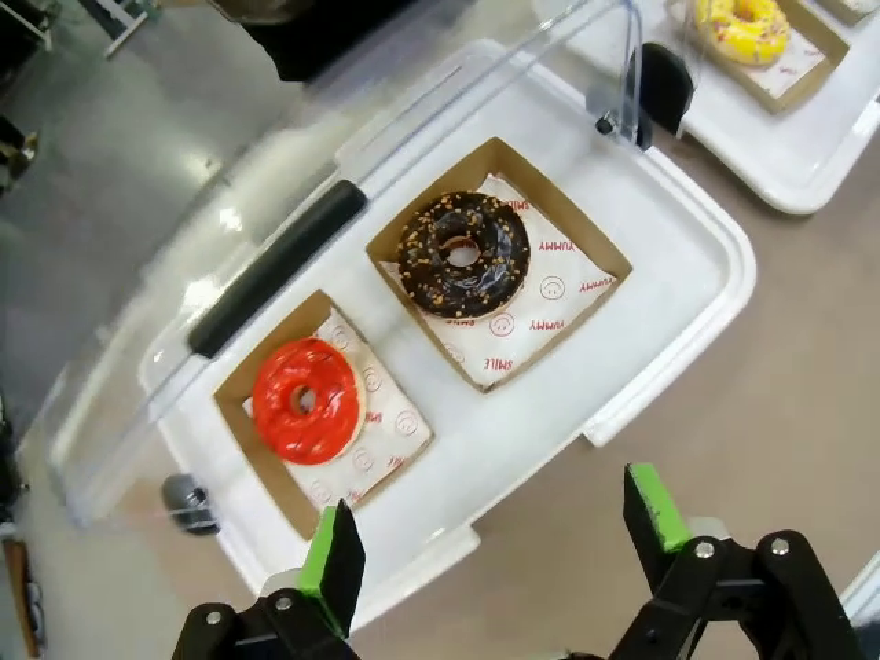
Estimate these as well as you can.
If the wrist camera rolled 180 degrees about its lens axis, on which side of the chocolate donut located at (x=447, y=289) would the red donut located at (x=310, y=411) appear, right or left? Right
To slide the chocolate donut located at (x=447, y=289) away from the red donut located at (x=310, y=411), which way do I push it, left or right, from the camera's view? Right
